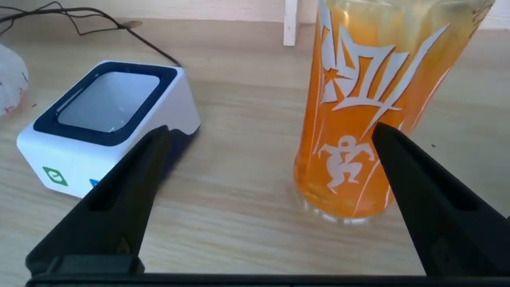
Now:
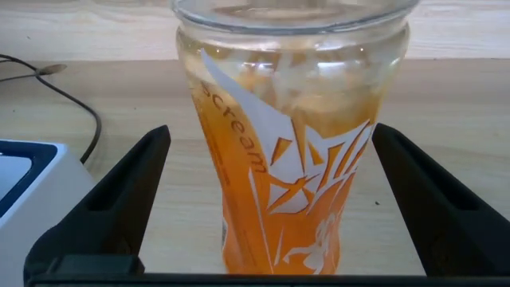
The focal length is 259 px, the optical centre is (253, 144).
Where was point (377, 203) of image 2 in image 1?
[433, 145]
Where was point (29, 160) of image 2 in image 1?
[157, 78]
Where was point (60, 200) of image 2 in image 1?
[178, 111]
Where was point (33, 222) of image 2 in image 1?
[165, 122]
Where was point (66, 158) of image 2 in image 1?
[182, 80]
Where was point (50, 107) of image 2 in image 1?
[136, 54]
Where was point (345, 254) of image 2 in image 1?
hidden
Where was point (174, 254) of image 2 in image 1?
[259, 165]
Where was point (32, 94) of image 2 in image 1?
[118, 44]
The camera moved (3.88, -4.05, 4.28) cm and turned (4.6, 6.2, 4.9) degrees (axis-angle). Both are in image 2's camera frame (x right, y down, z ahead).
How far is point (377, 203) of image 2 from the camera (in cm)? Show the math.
Same point in image 1: (433, 145)
Lens distortion: small
With the camera's turn undone = (433, 145) rotated by (-4.6, -6.2, -4.9) degrees = (395, 152)
Disparity in y = 152 - 203 = -51 px
Pixels from centre = 152 - 144 = 8 px
Depth = (focal length × move down - pixels from centre × move ahead) / disparity = (259 × (-4.05) - 8 × 4.28) / (-51) = (-1048.95 - 34.24) / (-51) = -1083.19 / (-51) = 21.2 cm
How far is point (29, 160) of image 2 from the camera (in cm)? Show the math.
Same point in image 1: (157, 78)
Lens distortion: small
With the camera's turn undone = (157, 78) rotated by (-4.6, -6.2, -4.9) degrees = (121, 107)
Disparity in x = 121 - 29 = 92 px
Pixels from centre = 121 - 253 = -132 px
Depth = (focal length × move right - pixels from centre × move ahead) / disparity = (259 × 3.88 - (-132) × 4.28) / 92 = (1004.92 - (-564.96)) / 92 = 1569.88 / 92 = 17.1 cm
